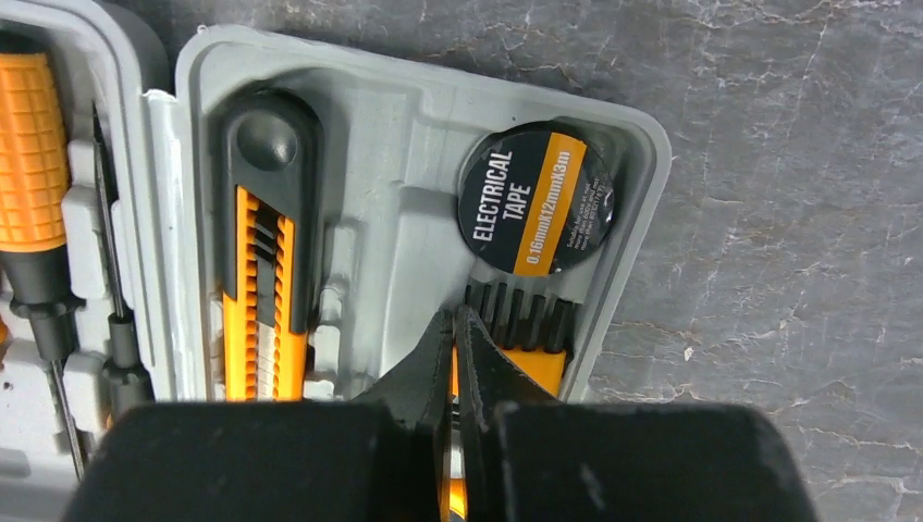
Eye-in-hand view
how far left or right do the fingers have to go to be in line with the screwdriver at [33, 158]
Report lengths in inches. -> 4.3 left
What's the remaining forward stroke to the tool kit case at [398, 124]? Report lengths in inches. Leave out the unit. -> 1.1
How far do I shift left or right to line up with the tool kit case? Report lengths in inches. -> 0.6 left
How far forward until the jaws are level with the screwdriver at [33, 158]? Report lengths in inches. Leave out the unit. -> 0.6
